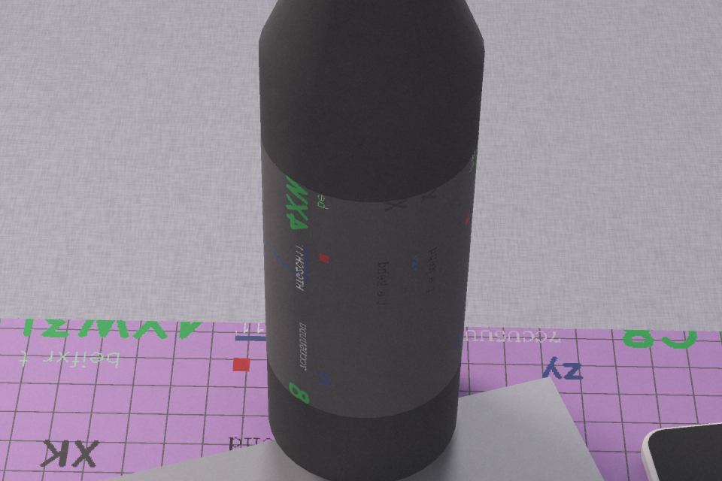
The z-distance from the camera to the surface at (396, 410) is 28.3 inches.
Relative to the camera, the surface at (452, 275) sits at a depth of 27.1 inches.
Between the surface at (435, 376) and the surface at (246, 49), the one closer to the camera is the surface at (435, 376).
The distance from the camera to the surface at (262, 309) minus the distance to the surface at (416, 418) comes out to 54.6 inches.
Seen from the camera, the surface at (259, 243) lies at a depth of 86.2 inches.
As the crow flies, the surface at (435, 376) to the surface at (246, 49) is 69.2 inches.
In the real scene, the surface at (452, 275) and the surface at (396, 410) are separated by 2.5 inches, point to point.
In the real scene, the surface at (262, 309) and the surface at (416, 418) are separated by 54.8 inches, point to point.
